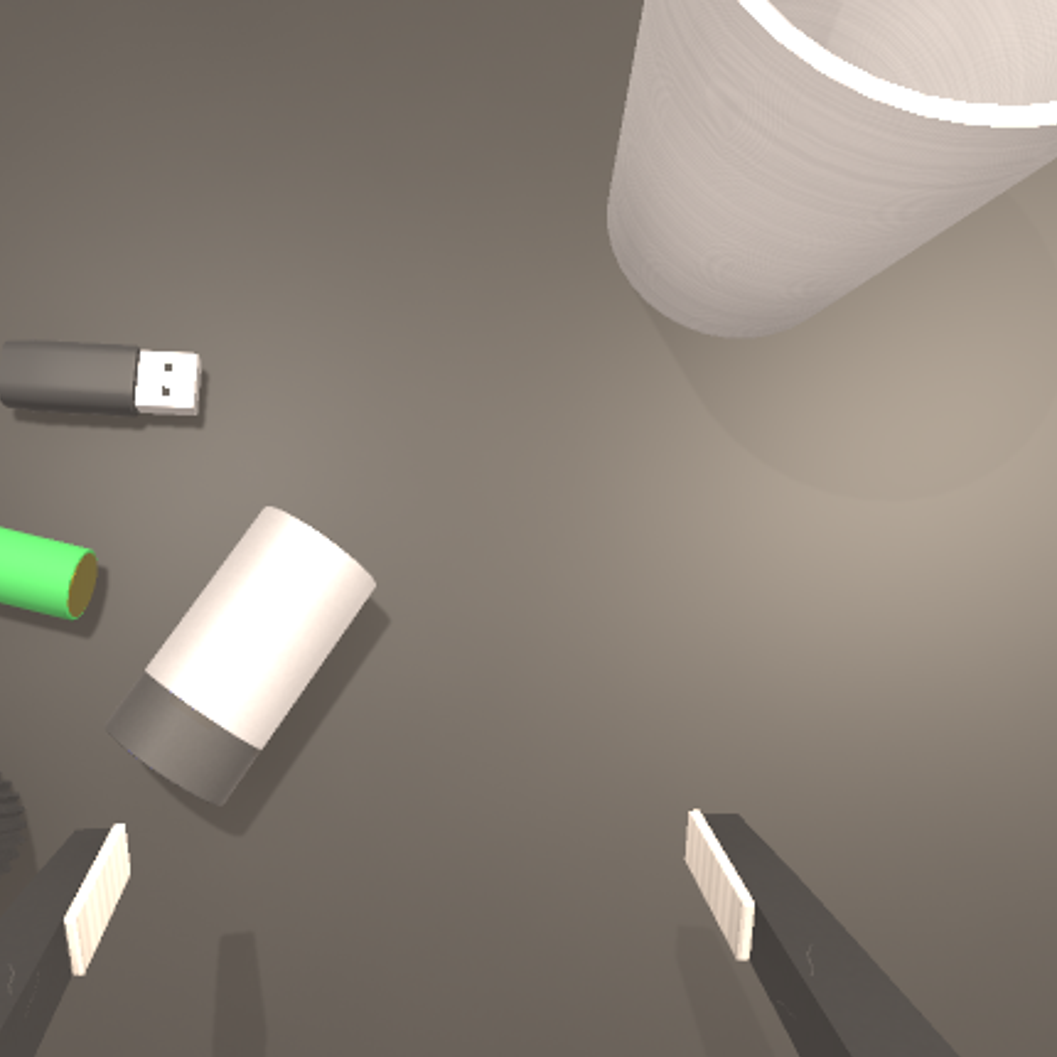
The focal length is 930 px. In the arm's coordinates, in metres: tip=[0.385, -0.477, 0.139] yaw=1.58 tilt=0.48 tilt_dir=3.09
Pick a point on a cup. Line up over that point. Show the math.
Cup: pixel (841, 153)
Going straight down, the gripper lands at: (396, 815)
Offset right in the picture ≈ 0.062 m
Offset up in the picture ≈ 0.092 m
Picture right, in the arm's axes = (cos(yaw), sin(yaw)) = (cos(1.58), sin(1.58)) = (-0.009, 1.000)
Picture up, in the arm's axes = (-sin(yaw), cos(yaw)) = (-1.000, -0.009)
Move = offset right × picture right + offset up × picture up = 0.062 × (-0.009, 1.000) + 0.092 × (-1.000, -0.009) = (-0.093, 0.061) m
New position = tip + move = (0.385, -0.477) + (-0.093, 0.061) = (0.292, -0.416) m
Distance to move = √((-0.093)² + 0.061²) = 0.111 m
Already lined up (within 0.02 m)? 0.111 ≥ 0.02, so no
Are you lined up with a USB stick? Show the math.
USB stick: pixel (97, 379)
Going straight down, the gripper lands at: (396, 815)
Offset right in the picture ≈ -0.059 m
Offset up in the picture ≈ 0.087 m
Picture right, in the arm's axes = (cos(yaw), sin(yaw)) = (cos(1.58), sin(1.58)) = (-0.009, 1.000)
Picture up, in the arm's axes = (-sin(yaw), cos(yaw)) = (-1.000, -0.009)
Move = offset right × picture right + offset up × picture up = -0.059 × (-0.009, 1.000) + 0.087 × (-1.000, -0.009) = (-0.086, -0.060) m
New position = tip + move = (0.385, -0.477) + (-0.086, -0.060) = (0.299, -0.537) m
Distance to move = √((-0.086)² + (-0.060)²) = 0.105 m
Lined up (within 0.02 m)? 0.105 ≥ 0.02, so no
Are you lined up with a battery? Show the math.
Battery: pixel (242, 657)
Going straight down, the gripper lands at: (396, 815)
Offset right in the picture ≈ -0.027 m
Offset up in the picture ≈ 0.028 m
Picture right, in the arm's axes = (cos(yaw), sin(yaw)) = (cos(1.58), sin(1.58)) = (-0.009, 1.000)
Picture up, in the arm's axes = (-sin(yaw), cos(yaw)) = (-1.000, -0.009)
Move = offset right × picture right + offset up × picture up = -0.027 × (-0.009, 1.000) + 0.028 × (-1.000, -0.009) = (-0.028, -0.027) m
New position = tip + move = (0.385, -0.477) + (-0.028, -0.027) = (0.357, -0.504) m
Distance to move = √((-0.028)² + (-0.027)²) = 0.039 m
Lined up (within 0.02 m)? 0.039 ≥ 0.02, so no
